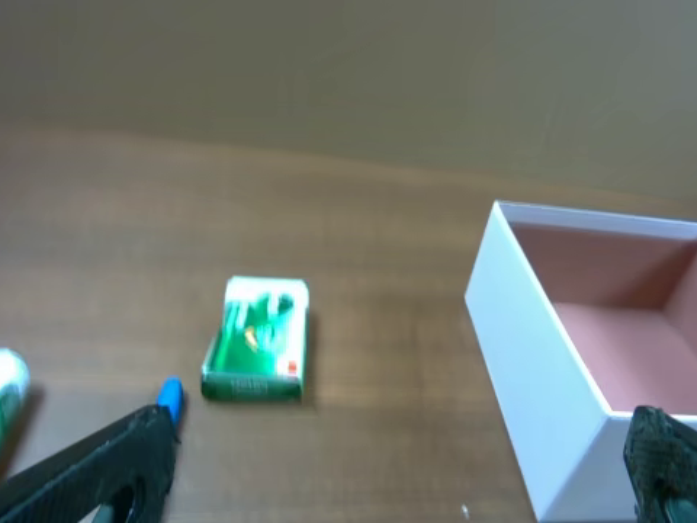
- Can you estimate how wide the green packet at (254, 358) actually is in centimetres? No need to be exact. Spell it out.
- five centimetres
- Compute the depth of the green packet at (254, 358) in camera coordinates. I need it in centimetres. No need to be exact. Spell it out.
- twenty-eight centimetres
